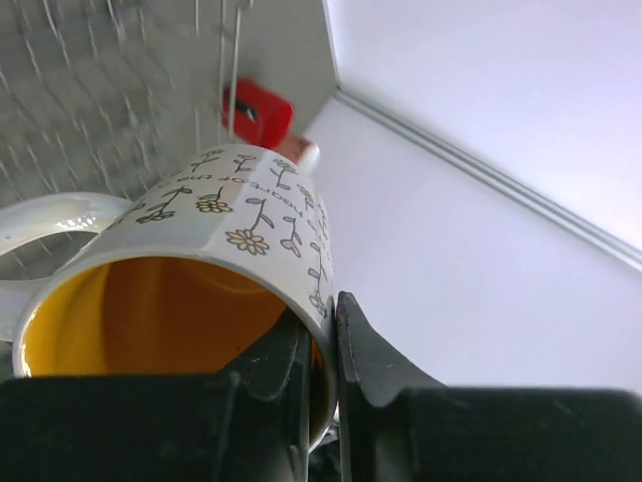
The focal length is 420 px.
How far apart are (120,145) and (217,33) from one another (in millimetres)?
193

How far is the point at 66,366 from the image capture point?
13.4 centimetres

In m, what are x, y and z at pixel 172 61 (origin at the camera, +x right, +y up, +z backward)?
(-0.180, 0.217, -0.505)

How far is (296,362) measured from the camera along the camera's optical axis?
0.082 meters

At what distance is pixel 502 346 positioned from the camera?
0.863 meters

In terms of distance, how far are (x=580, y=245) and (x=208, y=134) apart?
77.9 centimetres

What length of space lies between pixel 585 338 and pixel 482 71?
57.2 centimetres

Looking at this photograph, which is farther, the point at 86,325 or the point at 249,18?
the point at 249,18

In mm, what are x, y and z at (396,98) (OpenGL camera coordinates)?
(166, 313, -918)

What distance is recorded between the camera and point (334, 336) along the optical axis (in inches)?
3.83

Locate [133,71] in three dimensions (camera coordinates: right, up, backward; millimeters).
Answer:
(-209, 189, -465)

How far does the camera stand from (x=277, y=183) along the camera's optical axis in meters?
0.148

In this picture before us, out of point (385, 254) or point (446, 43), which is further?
point (385, 254)

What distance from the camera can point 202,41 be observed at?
53.0 cm

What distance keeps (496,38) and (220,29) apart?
1.271ft

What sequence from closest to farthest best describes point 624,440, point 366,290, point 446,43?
point 624,440 < point 446,43 < point 366,290

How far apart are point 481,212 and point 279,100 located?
53.8 centimetres

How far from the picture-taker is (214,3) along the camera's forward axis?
51.1cm

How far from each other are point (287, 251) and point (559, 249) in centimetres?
92.6

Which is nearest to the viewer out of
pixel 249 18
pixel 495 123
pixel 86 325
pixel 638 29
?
pixel 86 325

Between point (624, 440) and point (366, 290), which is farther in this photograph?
point (366, 290)

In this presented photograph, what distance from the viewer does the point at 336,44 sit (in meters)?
0.853

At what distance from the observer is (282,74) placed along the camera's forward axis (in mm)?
738
